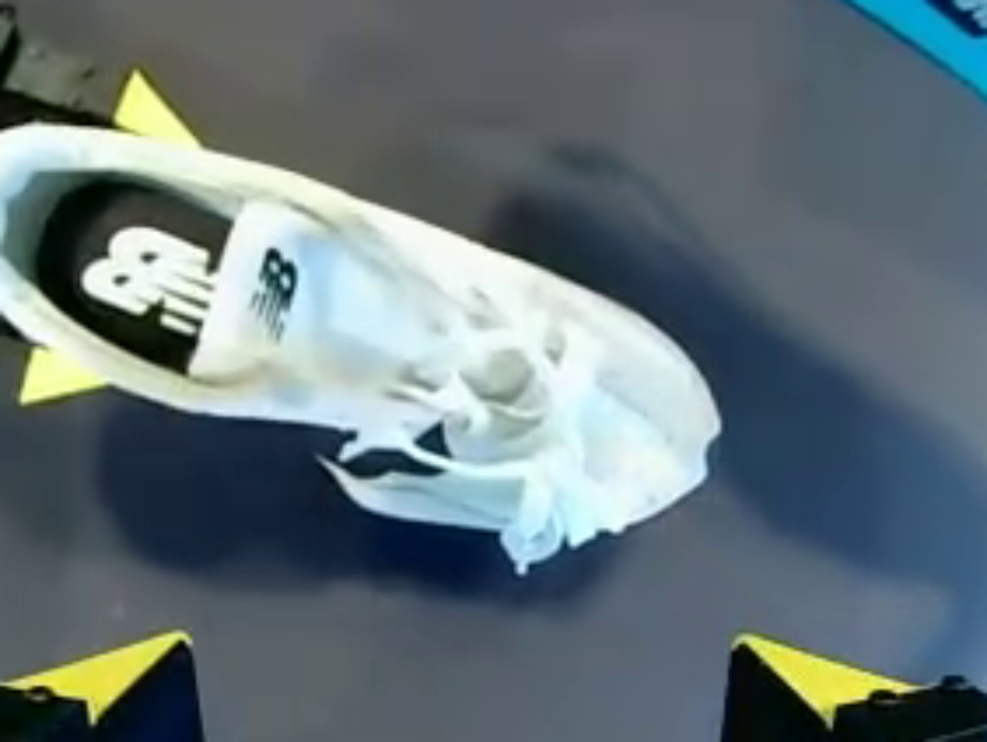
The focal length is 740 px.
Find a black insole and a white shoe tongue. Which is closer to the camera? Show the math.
Black insole: at (124, 253), depth: about 23.5 cm
White shoe tongue: at (302, 306), depth: about 20.3 cm
Comparison: 20.3 < 23.5
Closer: white shoe tongue
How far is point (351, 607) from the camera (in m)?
0.308
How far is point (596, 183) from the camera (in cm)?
32.4
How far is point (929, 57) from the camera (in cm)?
38.2
